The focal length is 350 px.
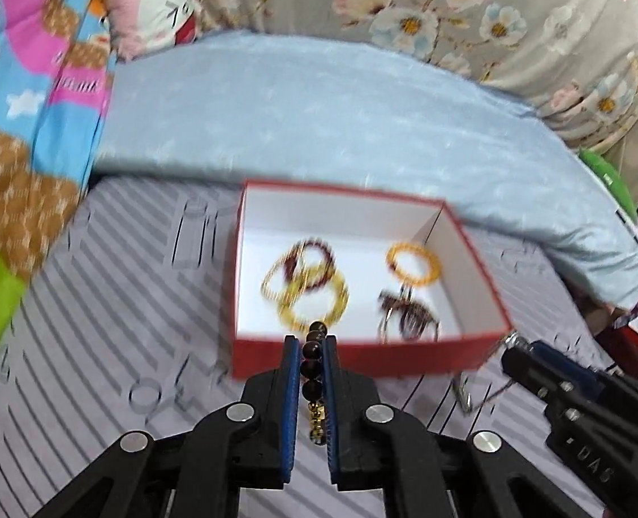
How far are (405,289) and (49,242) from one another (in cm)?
41.0

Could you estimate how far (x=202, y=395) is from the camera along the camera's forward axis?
238 mm

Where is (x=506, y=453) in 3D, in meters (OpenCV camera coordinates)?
(0.042, 0.043, 0.060)

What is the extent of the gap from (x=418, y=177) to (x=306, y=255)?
0.217 meters

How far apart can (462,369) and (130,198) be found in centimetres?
41.0

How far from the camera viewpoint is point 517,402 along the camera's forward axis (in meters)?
0.277

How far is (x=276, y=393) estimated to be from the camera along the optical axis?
0.279 ft

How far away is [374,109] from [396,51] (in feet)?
1.833

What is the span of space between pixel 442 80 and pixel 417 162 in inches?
26.15

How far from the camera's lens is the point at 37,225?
0.316 metres

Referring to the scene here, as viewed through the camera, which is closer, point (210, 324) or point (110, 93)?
point (210, 324)

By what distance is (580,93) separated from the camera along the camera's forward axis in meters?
0.874

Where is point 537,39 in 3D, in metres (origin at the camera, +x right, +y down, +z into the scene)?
(0.753, -0.743, 0.835)

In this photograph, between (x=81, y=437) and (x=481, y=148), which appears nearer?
(x=81, y=437)

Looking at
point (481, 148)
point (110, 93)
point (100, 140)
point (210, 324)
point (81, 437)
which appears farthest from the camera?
point (481, 148)

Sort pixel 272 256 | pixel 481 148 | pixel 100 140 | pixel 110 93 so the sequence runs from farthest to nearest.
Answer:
pixel 481 148 > pixel 110 93 > pixel 100 140 > pixel 272 256

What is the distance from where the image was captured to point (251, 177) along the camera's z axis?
16.13 inches

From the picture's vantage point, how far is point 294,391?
89 mm

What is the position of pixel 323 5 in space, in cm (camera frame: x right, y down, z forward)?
(1.9, -78.5, 87.4)

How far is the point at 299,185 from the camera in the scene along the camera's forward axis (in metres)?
0.349

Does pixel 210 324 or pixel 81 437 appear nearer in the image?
pixel 81 437

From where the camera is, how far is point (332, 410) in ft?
0.266

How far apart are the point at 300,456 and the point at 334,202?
9.77 inches
